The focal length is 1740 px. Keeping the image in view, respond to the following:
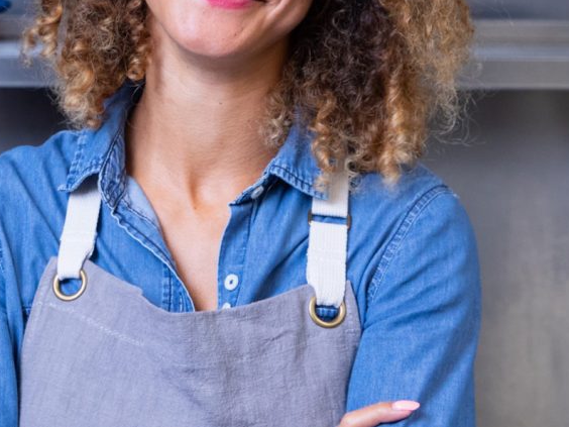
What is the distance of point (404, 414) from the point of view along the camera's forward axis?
3.95ft

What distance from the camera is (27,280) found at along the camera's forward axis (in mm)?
1295

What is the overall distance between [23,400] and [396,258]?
293 millimetres

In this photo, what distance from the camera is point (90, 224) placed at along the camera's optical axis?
4.25 ft

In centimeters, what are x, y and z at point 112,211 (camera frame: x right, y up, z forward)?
(-13, 0, 130)

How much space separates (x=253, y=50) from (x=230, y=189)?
0.12m

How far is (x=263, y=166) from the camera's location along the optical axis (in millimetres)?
1349

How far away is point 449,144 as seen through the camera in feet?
7.23

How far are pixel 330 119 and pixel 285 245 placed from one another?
0.10 m

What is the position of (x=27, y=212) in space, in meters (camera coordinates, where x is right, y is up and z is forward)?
(-0.19, 0.00, 1.30)

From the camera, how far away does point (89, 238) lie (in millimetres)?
1288

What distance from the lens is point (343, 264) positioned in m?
1.28

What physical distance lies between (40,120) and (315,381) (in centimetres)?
97

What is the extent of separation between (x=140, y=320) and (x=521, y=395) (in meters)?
1.06

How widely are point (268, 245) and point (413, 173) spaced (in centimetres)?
13

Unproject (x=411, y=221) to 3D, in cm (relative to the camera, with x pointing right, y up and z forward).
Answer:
(9, -1, 129)

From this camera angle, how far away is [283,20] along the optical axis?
126 cm

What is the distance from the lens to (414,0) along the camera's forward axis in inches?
51.5
